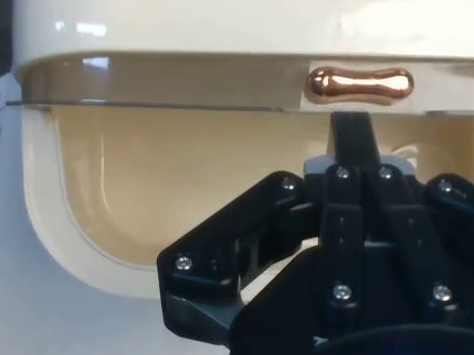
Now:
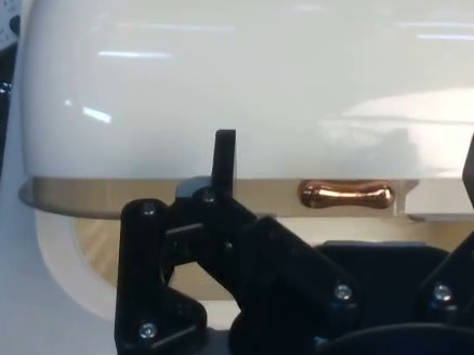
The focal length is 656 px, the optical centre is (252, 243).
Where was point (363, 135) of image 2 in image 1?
[377, 16]
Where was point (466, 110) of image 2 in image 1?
out of view
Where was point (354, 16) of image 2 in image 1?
out of view
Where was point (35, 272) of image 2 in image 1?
[19, 280]
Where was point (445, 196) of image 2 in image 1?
[466, 88]
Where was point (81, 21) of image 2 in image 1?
out of view
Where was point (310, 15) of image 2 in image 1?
out of view
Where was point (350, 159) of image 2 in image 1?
[363, 41]
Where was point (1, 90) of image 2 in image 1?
out of view
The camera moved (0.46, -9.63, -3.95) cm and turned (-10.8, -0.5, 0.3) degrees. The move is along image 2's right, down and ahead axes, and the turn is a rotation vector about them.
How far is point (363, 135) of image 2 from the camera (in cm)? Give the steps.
Same point in image 1: (377, 16)
Lens distortion: small
Without the rotation = (377, 16) rotated by (10.8, 0.5, -0.3) degrees = (393, -135)
Disparity in y = -135 - 135 = -270 px
Pixels from centre = -135 - 243 = -378 px
Depth = (focal length * move down - pixels from centre * move ahead) / disparity = (656 * (-9.63) - (-378) * (-3.95)) / (-270) = (-6317.28 - 1493.1) / (-270) = -7810.38 / (-270) = 28.9 cm
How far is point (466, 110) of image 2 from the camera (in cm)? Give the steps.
Same point in image 1: out of view, so can't triangulate
Depth ≈ 29.2 cm
